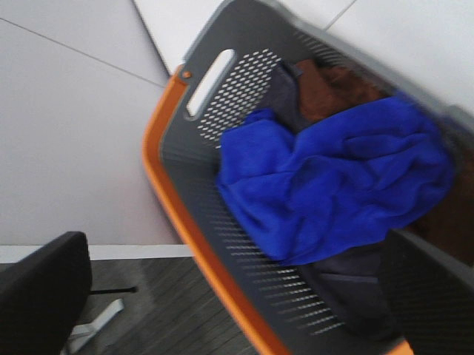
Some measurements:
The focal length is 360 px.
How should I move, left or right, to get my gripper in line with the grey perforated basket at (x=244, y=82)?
right
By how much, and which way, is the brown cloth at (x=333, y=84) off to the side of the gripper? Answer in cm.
right 14cm
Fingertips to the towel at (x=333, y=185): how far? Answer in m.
0.34m
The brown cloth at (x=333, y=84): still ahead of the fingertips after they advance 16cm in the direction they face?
yep
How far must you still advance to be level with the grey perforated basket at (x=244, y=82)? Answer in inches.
17in
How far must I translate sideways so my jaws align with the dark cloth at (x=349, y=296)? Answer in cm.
right 13cm
